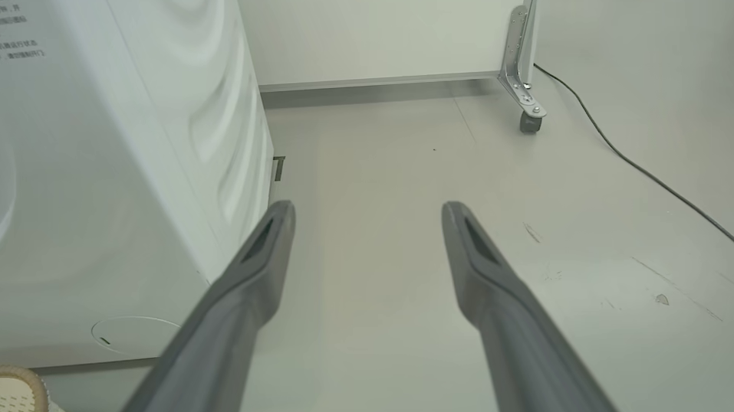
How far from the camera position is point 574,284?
1.924 ft

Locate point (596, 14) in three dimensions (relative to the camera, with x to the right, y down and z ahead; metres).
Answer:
(0.872, -0.725, 1.379)

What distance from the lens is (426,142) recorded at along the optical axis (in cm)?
83.9

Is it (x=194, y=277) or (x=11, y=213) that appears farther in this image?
(x=194, y=277)

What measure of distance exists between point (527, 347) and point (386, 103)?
0.932 meters

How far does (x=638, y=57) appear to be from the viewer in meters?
1.119

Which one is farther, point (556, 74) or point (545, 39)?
point (545, 39)

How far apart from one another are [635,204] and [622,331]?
28.4 centimetres

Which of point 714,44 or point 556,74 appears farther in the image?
point 714,44

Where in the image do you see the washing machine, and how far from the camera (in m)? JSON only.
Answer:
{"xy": [92, 132], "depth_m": 0.237}

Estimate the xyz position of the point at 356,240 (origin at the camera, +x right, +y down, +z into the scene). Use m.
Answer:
(-0.018, 0.057, 0.645)

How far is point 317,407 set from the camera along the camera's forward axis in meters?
0.463

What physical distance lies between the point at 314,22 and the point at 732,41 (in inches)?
55.04

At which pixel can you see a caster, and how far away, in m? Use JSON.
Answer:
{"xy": [526, 121], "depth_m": 0.837}

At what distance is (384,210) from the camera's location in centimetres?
69.3

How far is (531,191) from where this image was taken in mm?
729

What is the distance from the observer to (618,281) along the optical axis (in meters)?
0.589

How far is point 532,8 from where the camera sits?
31.75 inches

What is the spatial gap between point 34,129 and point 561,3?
1790mm
